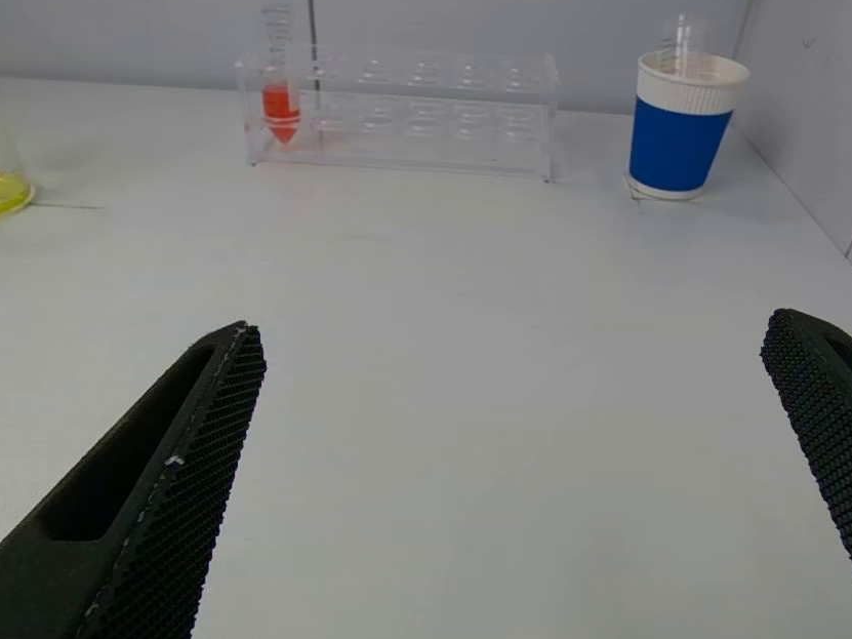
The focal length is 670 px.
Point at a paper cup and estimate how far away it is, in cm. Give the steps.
Position in the image: (683, 106)
Edge pixels: (634, 121), (724, 130)
Apparent span = sqrt((724 - 634)^2 + (130 - 121)^2) = 90 px
True span ≈ 6.2 cm
Depth = focal length * true span / apparent span = 670 * 6.2 / 90 = 46.2 cm
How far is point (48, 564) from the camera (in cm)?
7.3
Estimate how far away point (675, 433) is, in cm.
30.8
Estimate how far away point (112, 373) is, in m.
0.320
